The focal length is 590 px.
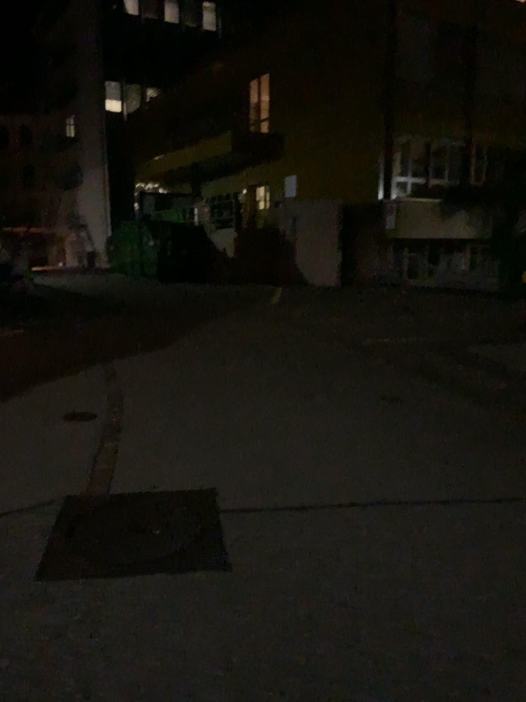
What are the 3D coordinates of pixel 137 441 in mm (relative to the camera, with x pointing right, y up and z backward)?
(-881, -692, -4137)

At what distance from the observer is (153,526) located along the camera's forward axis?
2.98m

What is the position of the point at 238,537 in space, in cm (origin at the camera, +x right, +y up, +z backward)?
(-12, -96, -290)

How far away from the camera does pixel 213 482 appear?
3559 millimetres

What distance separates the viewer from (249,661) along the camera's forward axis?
6.70 ft

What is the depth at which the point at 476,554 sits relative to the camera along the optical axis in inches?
111

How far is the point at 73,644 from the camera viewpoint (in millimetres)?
2113

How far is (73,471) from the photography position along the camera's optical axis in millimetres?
3664

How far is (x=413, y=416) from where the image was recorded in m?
4.74

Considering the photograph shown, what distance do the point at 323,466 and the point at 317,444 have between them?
1.19 ft

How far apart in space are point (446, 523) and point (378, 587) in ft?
2.53

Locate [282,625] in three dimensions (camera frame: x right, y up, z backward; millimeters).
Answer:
(78, -1079, -2248)

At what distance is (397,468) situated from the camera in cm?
384

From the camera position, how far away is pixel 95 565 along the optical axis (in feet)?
8.57

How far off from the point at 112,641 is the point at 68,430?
7.79ft

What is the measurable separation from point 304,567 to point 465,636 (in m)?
0.73
